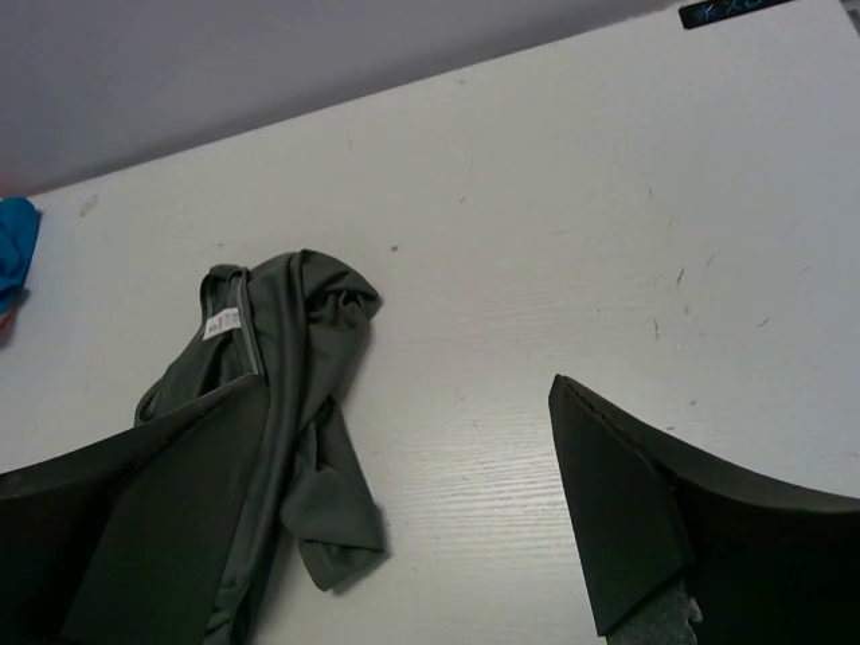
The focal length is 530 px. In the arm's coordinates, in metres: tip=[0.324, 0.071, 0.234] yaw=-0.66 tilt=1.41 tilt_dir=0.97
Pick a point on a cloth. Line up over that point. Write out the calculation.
Cloth: pixel (288, 321)
Spot straight below the gripper: (540, 517)
Offset right in the picture ≈ -0.173 m
Offset up in the picture ≈ 0.147 m
Picture right, in the arm's axes = (cos(yaw), sin(yaw)) = (cos(-0.66), sin(-0.66)) = (0.790, -0.613)
Picture up, in the arm's axes = (-sin(yaw), cos(yaw)) = (0.613, 0.790)
Move = offset right · picture right + offset up · picture up = -0.173 · (0.790, -0.613) + 0.147 · (0.613, 0.790) = (-0.047, 0.222) m
Target = tip + move = (0.324, 0.071) + (-0.047, 0.222) = (0.277, 0.293) m
Length of the move = √((-0.047)² + 0.222²) = 0.227 m
Lined up already (within 0.02 m)? 0.227 ≥ 0.02, so no
